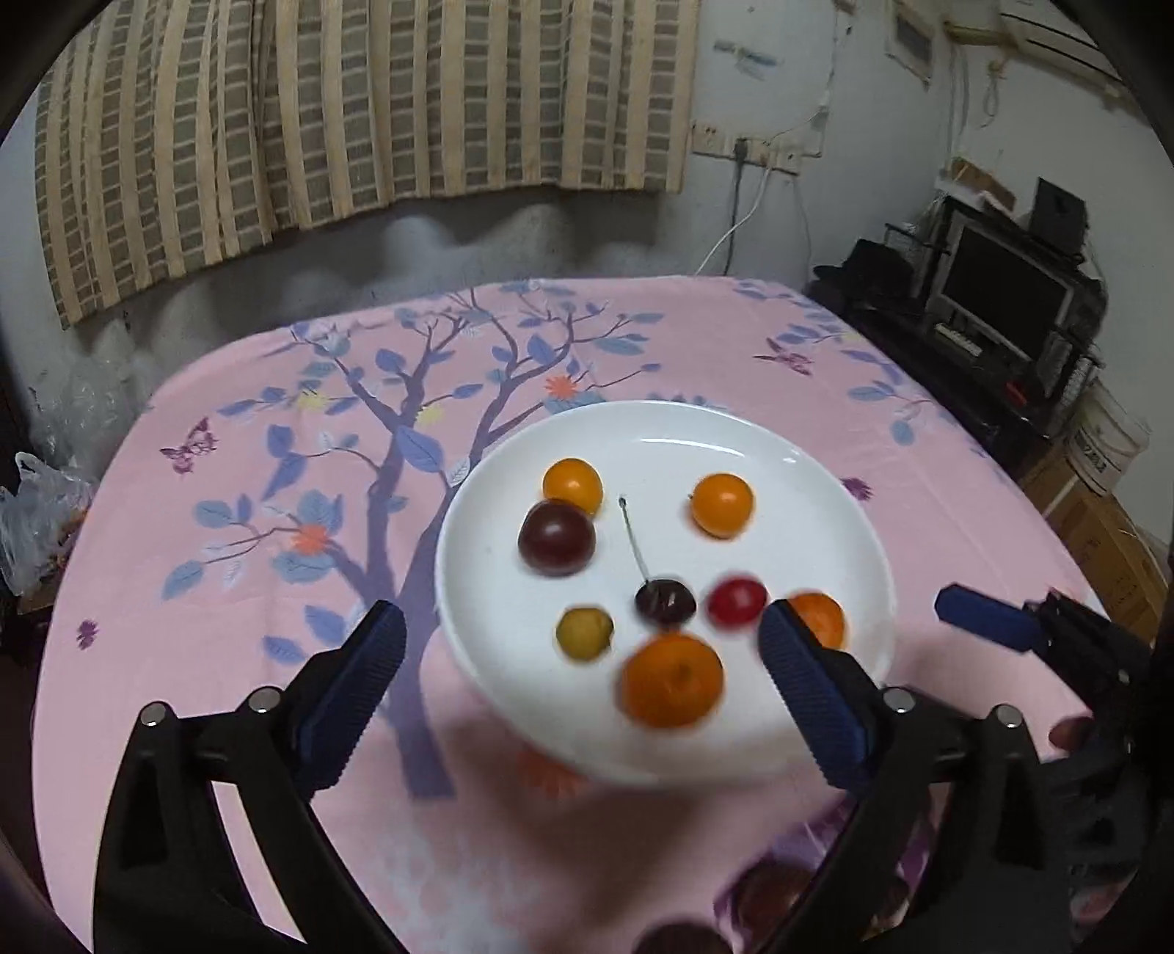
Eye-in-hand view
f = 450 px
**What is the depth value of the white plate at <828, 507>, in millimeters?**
approximately 268 mm

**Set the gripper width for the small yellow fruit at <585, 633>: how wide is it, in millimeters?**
approximately 26 mm

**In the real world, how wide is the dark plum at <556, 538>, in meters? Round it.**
approximately 0.04 m

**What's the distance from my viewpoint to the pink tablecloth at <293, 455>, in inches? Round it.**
approximately 12 in

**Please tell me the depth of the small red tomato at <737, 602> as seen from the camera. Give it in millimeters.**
approximately 206 mm

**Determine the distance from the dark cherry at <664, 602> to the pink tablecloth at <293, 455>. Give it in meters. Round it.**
approximately 0.29 m

